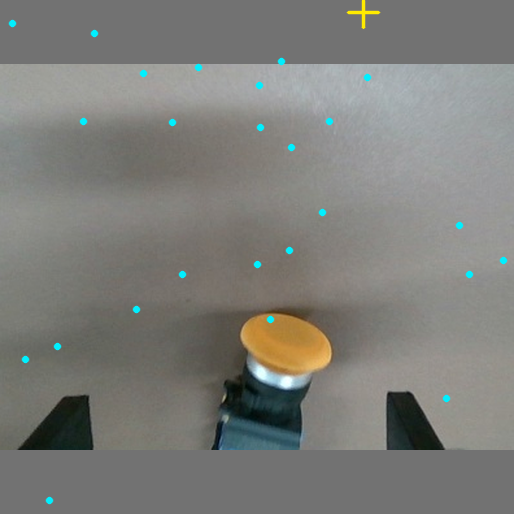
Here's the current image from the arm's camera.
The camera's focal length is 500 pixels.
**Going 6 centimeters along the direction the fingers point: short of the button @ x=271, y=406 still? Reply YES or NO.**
NO.

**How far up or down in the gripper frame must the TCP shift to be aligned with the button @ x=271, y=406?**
Jog 2.2 centimeters down.

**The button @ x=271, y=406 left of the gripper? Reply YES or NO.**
NO.

